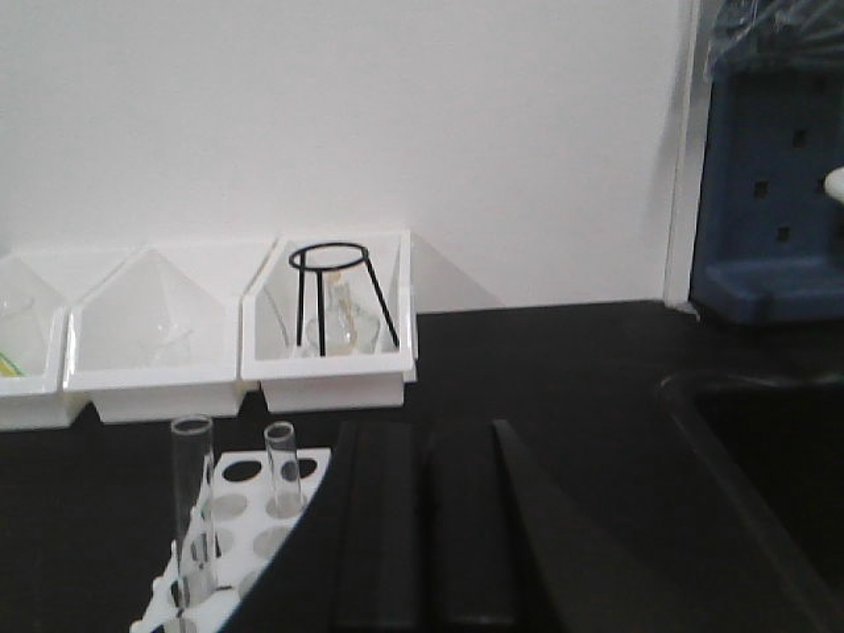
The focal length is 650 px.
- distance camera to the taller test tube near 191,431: 11 inches
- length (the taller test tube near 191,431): 4 inches
